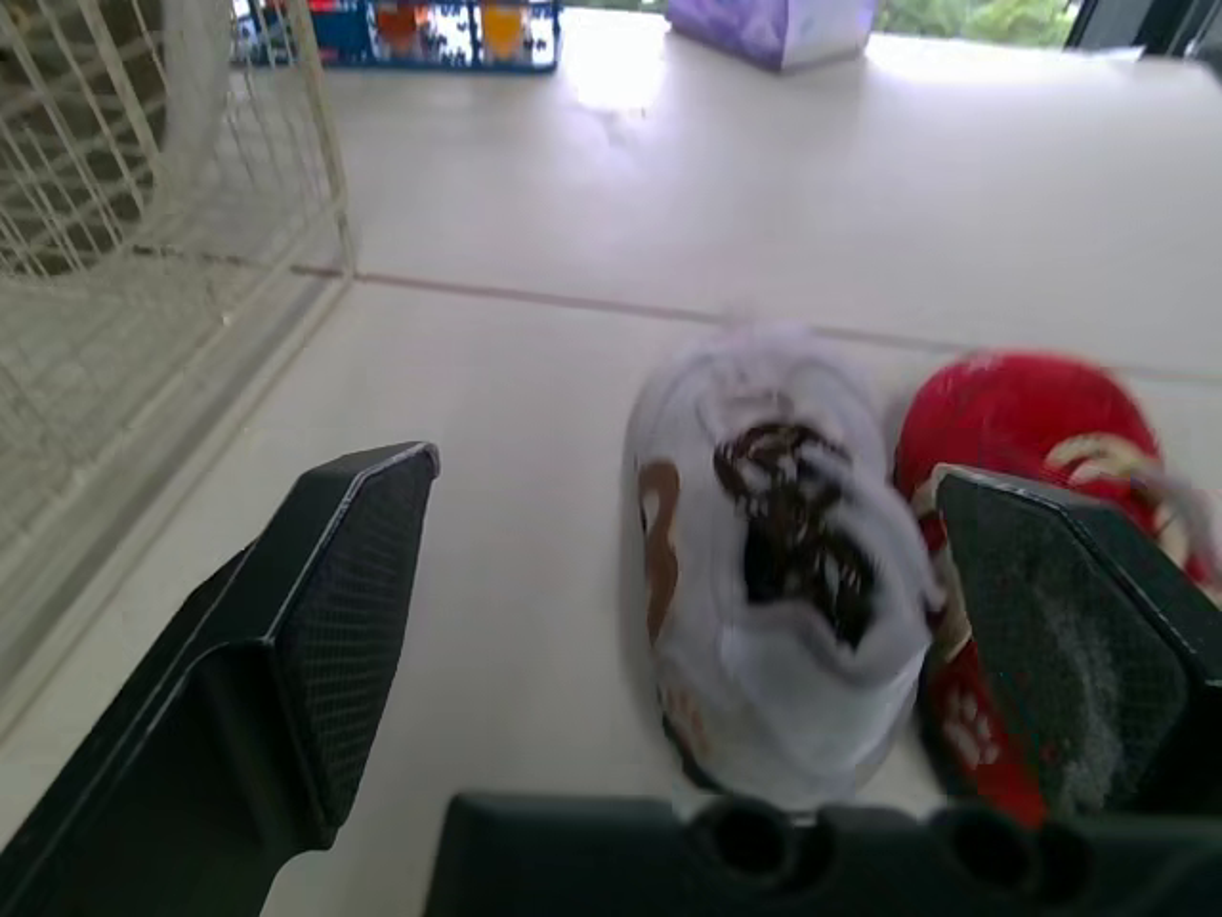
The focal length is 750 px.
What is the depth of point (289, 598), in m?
0.063
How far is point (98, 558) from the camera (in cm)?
20.0
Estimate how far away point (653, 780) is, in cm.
15.2
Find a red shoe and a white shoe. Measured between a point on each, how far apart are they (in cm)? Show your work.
Red shoe: pixel (1024, 415), depth: about 21.0 cm
White shoe: pixel (787, 562), depth: about 15.1 cm
Gap in the image plane: about 8.8 cm
Depth gap = 21.0 - 15.1 = 5.9 cm
Total distance = sqrt(gap in the image plane^2 + depth gap^2) = sqrt(8.8^2 + 5.9^2) = 10.6 cm
